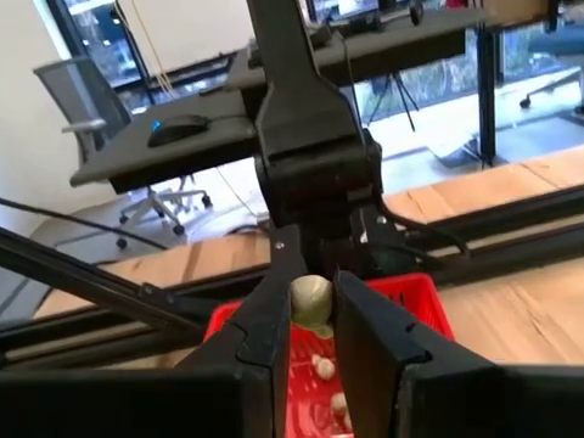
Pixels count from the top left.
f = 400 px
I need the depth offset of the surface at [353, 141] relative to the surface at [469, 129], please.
Roughly -96.3 inches

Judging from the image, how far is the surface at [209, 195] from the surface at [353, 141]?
Roughly 101.8 inches

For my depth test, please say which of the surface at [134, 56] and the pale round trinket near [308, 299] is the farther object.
The surface at [134, 56]

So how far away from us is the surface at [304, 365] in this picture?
Roughly 11.3 inches

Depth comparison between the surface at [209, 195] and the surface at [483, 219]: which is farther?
The surface at [209, 195]

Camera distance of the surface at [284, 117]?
Roughly 10.6 inches

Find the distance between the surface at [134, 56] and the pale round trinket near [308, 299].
Roughly 117.2 inches

